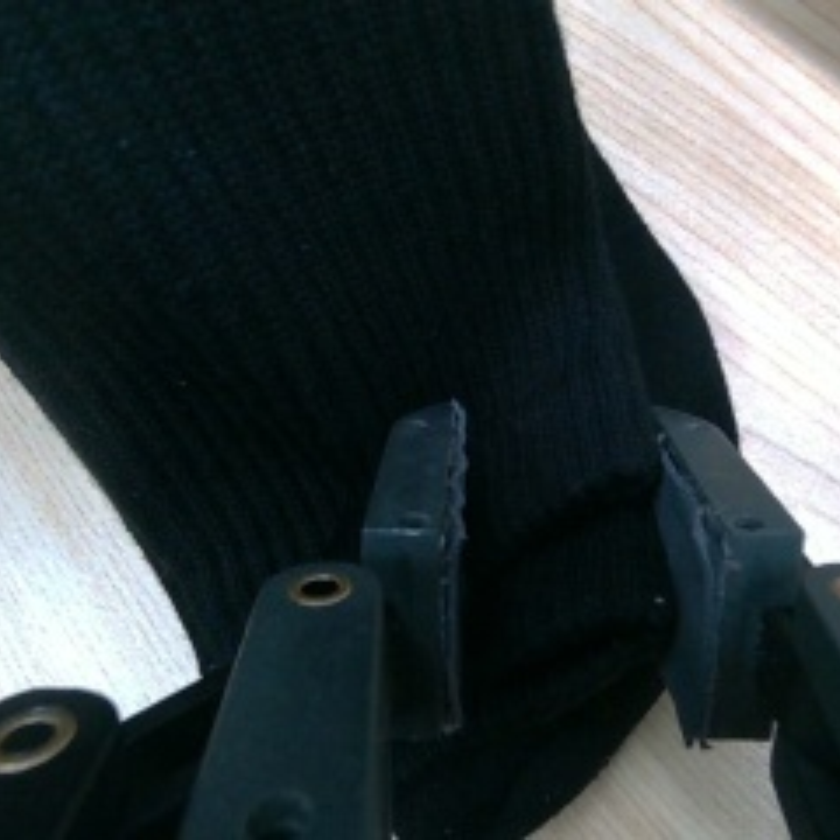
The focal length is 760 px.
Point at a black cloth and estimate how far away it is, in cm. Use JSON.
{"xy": [260, 211], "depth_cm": 7.7}
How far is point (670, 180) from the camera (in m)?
0.134
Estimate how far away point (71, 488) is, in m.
0.135
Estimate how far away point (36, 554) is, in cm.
13.2
